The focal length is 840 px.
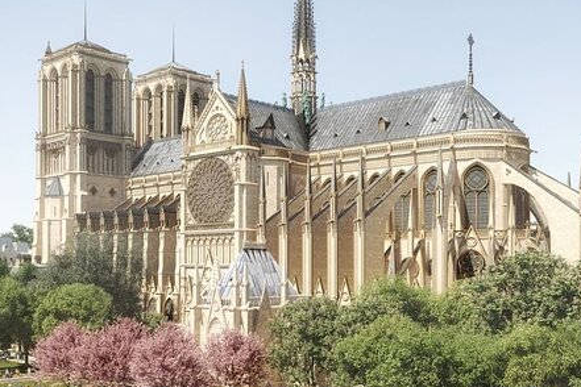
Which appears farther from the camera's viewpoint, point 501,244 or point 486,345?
point 501,244

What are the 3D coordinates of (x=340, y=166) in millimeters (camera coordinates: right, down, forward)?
(4681, -2515, 80158)

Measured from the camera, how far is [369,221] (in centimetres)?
6746

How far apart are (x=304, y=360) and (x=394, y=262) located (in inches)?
843

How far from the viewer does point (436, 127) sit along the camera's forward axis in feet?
242

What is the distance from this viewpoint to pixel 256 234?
249 ft

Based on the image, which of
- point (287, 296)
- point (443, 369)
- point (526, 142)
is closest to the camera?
point (443, 369)

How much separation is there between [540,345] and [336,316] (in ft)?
54.9

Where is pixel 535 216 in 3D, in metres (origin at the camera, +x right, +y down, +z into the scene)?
(19.81, 1.91, 69.71)

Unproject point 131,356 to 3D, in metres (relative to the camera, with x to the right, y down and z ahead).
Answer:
(-9.92, 10.12, 51.70)

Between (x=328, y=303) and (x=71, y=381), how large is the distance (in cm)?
1733

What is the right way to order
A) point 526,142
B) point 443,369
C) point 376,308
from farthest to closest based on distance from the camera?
point 526,142
point 376,308
point 443,369

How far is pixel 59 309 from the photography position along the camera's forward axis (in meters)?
63.5

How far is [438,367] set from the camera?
3546 centimetres

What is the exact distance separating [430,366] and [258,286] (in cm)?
2464

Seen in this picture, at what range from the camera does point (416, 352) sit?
118ft

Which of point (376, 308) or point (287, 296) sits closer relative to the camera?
point (376, 308)

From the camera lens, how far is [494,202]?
222ft

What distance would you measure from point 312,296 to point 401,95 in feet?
107

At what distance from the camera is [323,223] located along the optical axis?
7018 centimetres

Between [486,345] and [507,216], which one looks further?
[507,216]

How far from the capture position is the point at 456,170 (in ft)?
223

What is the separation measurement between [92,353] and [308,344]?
13.6 meters
